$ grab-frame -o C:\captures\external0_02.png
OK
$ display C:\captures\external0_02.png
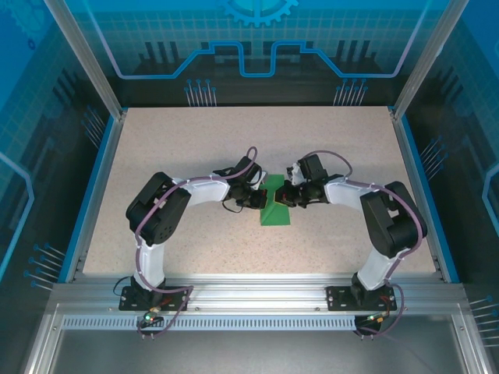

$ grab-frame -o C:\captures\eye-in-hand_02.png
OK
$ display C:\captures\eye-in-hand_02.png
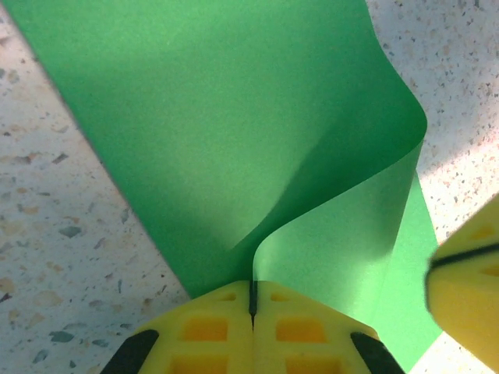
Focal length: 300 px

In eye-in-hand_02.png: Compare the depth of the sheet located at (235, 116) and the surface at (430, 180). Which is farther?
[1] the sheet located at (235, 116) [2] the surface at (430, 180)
[2] the surface at (430, 180)
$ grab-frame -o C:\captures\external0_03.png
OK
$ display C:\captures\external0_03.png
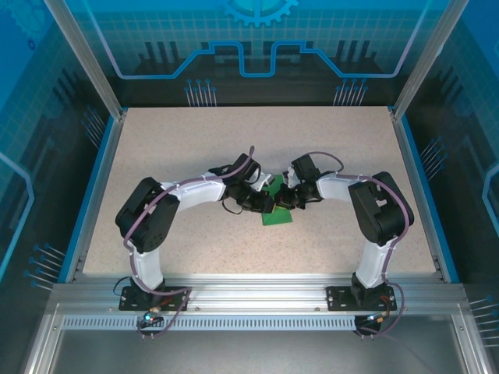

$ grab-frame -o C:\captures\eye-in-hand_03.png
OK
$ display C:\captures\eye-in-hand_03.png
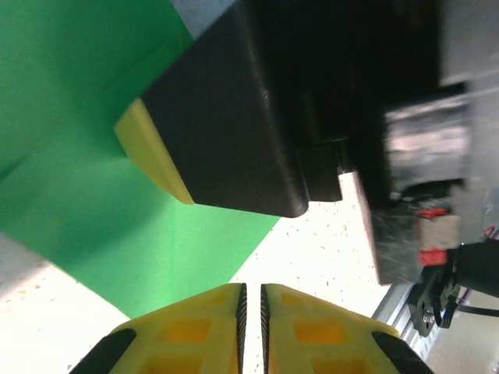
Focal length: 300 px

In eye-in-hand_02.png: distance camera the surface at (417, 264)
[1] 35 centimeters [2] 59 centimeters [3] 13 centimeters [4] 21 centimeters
[3] 13 centimeters
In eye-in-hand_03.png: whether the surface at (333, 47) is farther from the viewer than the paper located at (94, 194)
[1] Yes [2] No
[2] No
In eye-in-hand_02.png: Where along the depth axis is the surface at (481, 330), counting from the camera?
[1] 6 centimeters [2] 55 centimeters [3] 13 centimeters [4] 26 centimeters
[1] 6 centimeters
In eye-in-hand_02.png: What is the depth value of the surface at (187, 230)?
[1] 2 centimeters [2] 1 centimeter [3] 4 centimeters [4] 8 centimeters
[4] 8 centimeters
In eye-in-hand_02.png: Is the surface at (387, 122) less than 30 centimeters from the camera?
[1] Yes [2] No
[1] Yes
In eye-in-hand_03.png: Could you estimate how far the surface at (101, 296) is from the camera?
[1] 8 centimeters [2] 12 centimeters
[2] 12 centimeters
